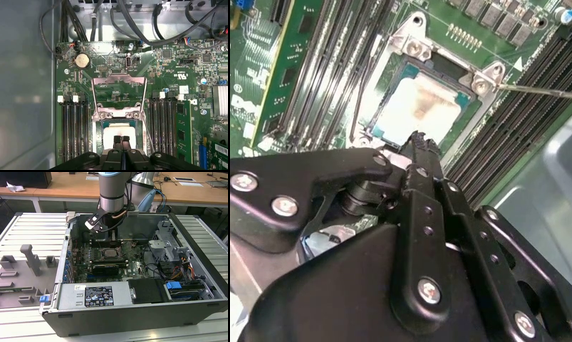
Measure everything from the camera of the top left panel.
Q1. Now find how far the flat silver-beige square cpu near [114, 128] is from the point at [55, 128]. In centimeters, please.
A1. approximately 8.4cm

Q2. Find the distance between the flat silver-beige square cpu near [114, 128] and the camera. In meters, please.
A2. approximately 0.193m

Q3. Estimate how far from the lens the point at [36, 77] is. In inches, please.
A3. approximately 6.4in

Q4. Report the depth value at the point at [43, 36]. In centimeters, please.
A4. approximately 17.1cm

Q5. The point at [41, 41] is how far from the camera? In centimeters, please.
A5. approximately 17.3cm

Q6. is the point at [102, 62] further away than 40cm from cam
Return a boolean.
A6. false

